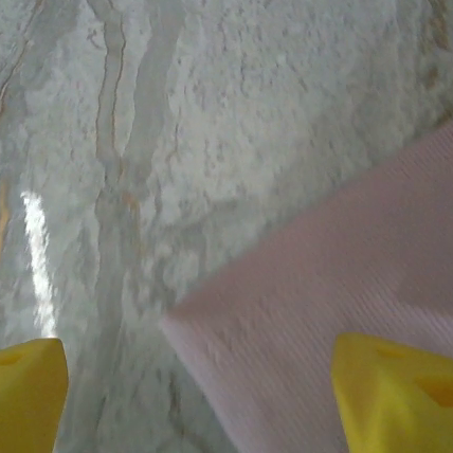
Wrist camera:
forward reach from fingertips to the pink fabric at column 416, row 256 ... 3 cm
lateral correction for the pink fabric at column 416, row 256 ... Right
